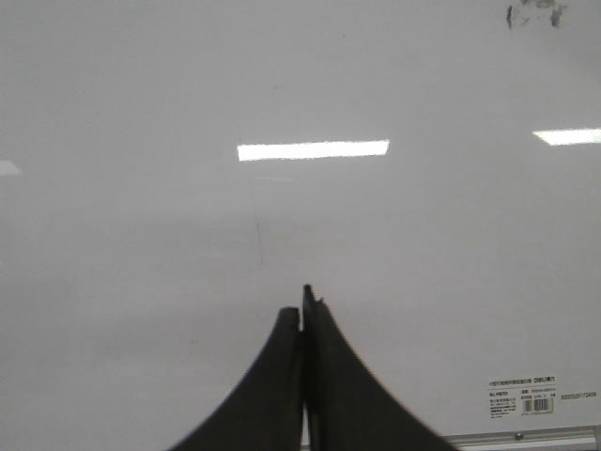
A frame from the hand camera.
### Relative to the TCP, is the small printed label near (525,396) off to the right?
Yes.

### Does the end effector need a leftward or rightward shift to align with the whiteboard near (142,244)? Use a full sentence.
With respect to the fingers, the whiteboard near (142,244) is located on the left.

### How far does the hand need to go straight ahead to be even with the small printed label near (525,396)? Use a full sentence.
The remaining forward travel before the fingers are even with the small printed label near (525,396) is 17.7 cm.

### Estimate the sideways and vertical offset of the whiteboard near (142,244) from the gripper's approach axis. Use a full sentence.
Move the gripper 11.0 cm to the left and 5.9 cm down.

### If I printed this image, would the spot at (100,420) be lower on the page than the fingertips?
Yes.

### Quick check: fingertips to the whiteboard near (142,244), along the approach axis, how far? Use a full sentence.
Moving straight along its axis, the tool tip reaches the level of the whiteboard near (142,244) after 19.0 cm.

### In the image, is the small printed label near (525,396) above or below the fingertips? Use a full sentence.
In the image, the small printed label near (525,396) is below the fingertips.

